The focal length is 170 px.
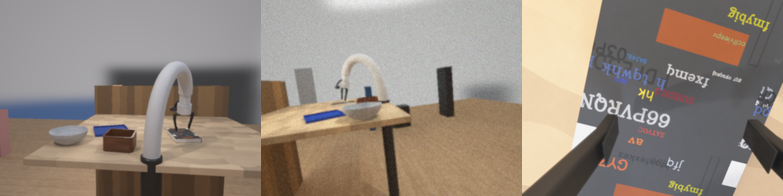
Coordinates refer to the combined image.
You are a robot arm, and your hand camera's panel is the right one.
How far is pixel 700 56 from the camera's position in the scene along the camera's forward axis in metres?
0.121

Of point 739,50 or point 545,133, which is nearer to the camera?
point 739,50

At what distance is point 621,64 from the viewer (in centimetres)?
12.0

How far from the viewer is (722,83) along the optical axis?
126mm

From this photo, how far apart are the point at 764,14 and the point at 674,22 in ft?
0.202

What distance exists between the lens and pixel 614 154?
13.5 cm

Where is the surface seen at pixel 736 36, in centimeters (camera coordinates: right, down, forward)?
(5.8, -4.2, 11.9)

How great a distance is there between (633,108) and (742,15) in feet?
0.320

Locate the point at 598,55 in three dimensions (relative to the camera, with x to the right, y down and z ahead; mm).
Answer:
(-37, -29, 118)

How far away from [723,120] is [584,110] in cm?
10.5

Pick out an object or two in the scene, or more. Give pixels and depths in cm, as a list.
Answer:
- book (680,92): 12.6 cm

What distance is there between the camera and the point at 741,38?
0.392 feet

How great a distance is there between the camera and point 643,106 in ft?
0.418

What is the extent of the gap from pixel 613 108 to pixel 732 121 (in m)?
0.091

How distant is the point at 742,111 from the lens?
131 mm

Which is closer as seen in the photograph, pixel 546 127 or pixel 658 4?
pixel 658 4

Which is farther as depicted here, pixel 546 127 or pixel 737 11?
pixel 546 127

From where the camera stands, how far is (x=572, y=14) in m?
0.132
